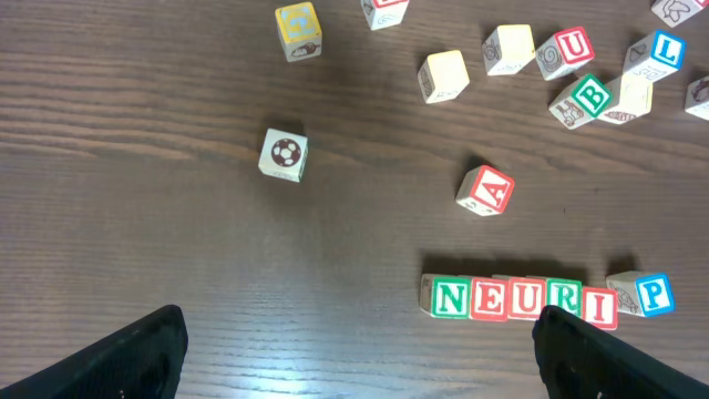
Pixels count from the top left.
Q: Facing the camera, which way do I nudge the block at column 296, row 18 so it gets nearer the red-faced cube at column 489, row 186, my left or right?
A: left
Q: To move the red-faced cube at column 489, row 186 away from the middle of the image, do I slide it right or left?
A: right
